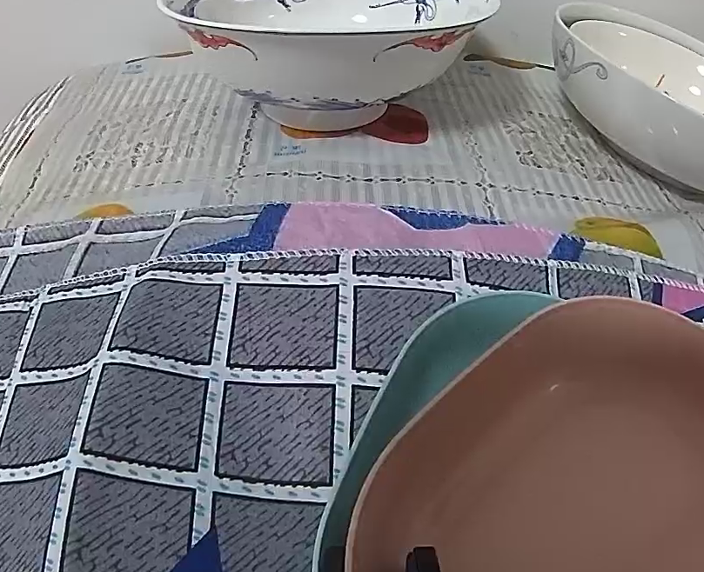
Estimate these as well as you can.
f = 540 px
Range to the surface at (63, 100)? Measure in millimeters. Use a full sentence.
The depth of the surface at (63, 100) is 335 mm.
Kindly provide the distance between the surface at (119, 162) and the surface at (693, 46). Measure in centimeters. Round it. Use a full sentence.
Between the surface at (119, 162) and the surface at (693, 46), the distance is 42 cm.
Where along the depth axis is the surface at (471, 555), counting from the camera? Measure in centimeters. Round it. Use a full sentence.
The surface at (471, 555) sits 12 cm from the camera.
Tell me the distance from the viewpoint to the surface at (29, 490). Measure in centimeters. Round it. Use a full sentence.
The depth of the surface at (29, 490) is 14 cm.
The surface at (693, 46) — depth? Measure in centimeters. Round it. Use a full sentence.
The camera sees the surface at (693, 46) at a depth of 34 cm.
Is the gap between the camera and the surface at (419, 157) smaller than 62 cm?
Yes
